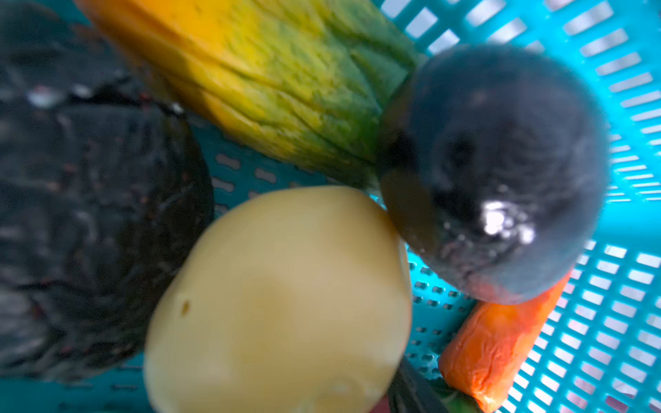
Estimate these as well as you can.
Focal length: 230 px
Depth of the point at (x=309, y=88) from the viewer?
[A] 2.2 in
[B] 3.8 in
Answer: A
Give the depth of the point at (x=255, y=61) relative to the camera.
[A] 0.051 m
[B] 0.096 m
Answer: A
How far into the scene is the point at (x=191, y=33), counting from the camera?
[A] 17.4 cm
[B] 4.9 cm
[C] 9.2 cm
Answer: B
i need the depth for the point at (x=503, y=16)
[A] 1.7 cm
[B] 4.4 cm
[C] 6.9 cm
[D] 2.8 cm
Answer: C
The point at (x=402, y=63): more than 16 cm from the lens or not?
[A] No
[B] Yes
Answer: A
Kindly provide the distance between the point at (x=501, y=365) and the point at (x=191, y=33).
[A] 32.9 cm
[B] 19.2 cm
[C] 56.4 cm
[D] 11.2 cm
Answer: B
